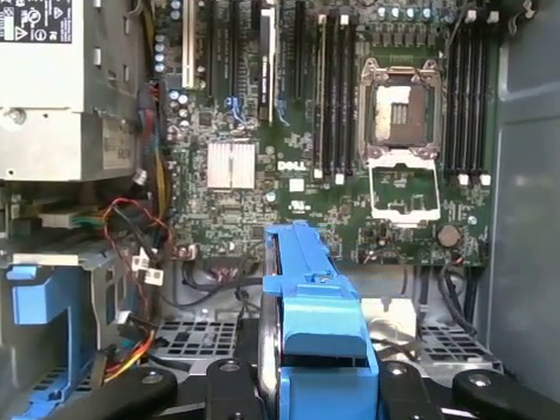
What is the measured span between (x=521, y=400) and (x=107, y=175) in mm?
311

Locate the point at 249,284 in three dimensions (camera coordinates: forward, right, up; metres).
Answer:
(0.458, -0.030, -0.073)

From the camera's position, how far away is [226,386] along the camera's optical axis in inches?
4.05

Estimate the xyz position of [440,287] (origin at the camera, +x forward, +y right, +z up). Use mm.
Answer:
(480, 162, -78)

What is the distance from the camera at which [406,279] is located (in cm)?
47.3

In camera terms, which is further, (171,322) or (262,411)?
(171,322)

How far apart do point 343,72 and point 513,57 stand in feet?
0.509

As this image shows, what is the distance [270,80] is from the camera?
36.6 cm

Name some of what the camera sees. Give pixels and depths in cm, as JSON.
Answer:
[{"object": "motherboard", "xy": [335, 107], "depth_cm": 43.7}, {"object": "held disk", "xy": [315, 333], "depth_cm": 10.4}]

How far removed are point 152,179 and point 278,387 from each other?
11.77 inches

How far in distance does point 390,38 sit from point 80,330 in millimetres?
371

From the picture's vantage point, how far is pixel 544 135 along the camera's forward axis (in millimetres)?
378

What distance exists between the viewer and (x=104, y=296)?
333 millimetres

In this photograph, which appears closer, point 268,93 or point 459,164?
point 268,93

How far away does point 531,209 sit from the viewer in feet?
1.286

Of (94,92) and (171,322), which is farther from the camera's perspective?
(171,322)

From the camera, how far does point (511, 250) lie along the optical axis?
42.3 centimetres

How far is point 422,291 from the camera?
1.585 feet
